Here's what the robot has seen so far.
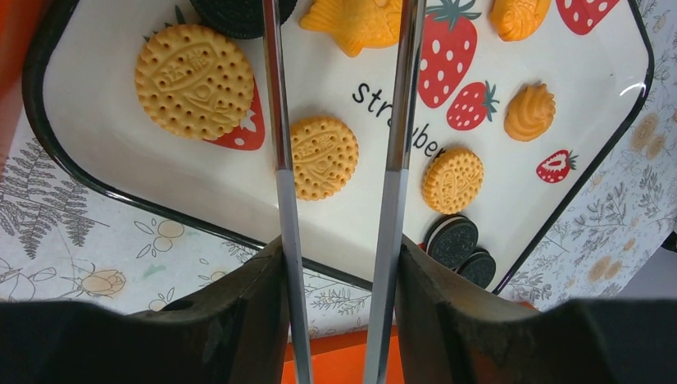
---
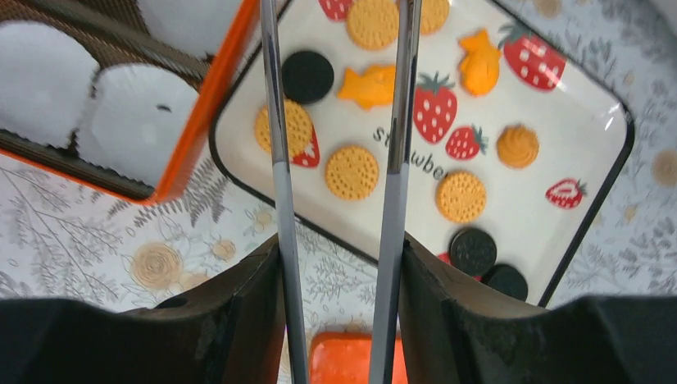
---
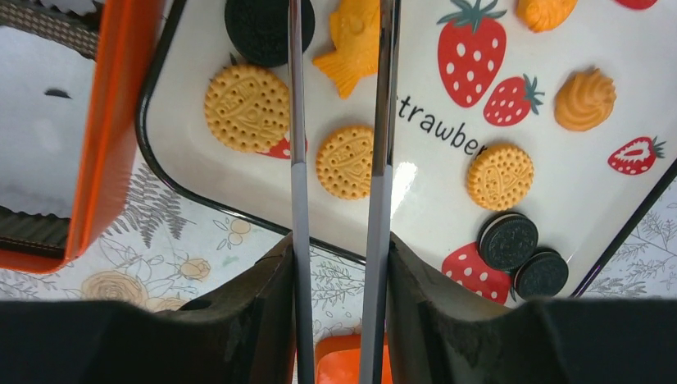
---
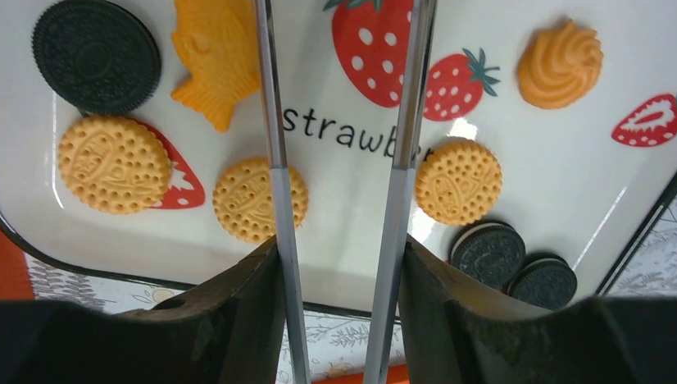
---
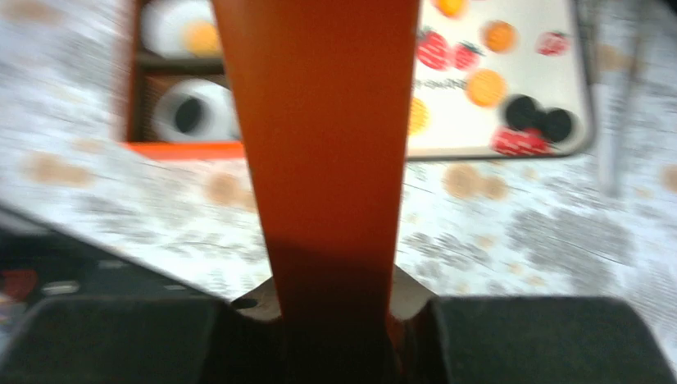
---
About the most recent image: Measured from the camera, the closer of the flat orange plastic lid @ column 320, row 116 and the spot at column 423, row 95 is the flat orange plastic lid @ column 320, row 116.
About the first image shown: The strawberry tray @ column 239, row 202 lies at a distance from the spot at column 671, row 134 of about 45.0 cm.
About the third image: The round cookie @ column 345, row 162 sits 21.9 cm from the camera.
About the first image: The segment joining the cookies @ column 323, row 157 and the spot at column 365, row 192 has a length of 4.9 cm.
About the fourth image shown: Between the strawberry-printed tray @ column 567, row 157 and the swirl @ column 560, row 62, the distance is 6.1 cm.
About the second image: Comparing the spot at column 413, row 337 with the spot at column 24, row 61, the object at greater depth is the spot at column 24, row 61.
